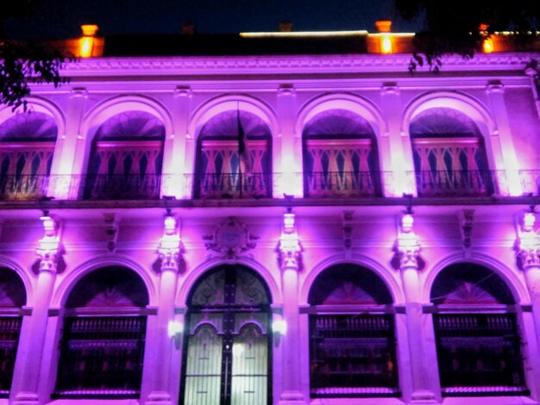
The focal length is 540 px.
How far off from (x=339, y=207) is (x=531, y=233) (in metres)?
4.24

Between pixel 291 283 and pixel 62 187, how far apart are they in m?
5.73

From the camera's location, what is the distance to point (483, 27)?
1084 centimetres

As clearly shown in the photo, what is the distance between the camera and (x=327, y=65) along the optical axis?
44.7ft

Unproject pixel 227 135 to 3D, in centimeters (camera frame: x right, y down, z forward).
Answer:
(-109, -171, 1376)

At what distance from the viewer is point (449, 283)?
12000 mm

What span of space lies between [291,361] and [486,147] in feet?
23.3

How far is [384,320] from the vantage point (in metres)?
11.7

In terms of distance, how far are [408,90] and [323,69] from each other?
2193mm

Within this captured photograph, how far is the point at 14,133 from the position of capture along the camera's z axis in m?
13.9

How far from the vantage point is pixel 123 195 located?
42.2 ft

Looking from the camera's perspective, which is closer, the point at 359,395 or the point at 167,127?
the point at 359,395

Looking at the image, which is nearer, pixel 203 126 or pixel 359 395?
pixel 359 395

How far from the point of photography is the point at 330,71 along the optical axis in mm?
13664

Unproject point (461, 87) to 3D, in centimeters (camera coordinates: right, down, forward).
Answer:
(484, -291, 1358)

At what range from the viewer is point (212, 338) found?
1170cm

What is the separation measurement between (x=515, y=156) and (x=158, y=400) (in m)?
9.66

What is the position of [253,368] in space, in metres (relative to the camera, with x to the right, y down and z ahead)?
(-0.36, 3.52, 11.41)

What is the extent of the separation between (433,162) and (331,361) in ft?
18.0

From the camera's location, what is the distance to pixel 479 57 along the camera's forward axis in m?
13.5
